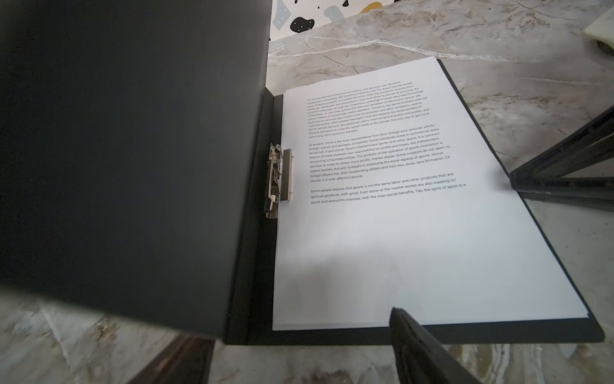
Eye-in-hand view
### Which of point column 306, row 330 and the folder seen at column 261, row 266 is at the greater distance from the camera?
the folder seen at column 261, row 266

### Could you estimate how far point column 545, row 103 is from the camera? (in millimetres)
roughly 224 mm

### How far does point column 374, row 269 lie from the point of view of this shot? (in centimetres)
roughly 17.6 cm

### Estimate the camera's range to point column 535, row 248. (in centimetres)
roughly 16.1 cm

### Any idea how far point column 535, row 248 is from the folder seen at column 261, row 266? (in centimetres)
roughly 21.7 cm

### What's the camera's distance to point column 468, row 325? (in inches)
roughly 5.8 in

